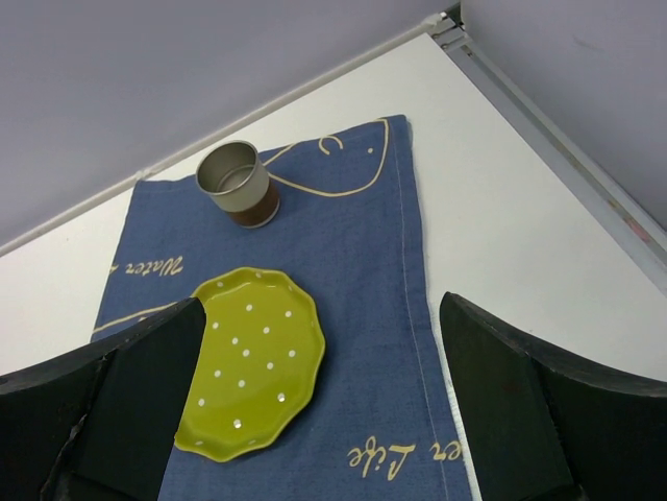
[request] From the camera's point of view, is the spot at pixel (592, 149) or the spot at pixel (535, 443) farther away?
[reply] the spot at pixel (592, 149)
[request] Check whether the distance from the camera to the spot at pixel (370, 127) is below 66 cm.
[reply] yes
[request] Need depth of the spot at pixel (190, 101) from the camera. I need it in cm. No need to be exact.
[reply] roughly 60 cm
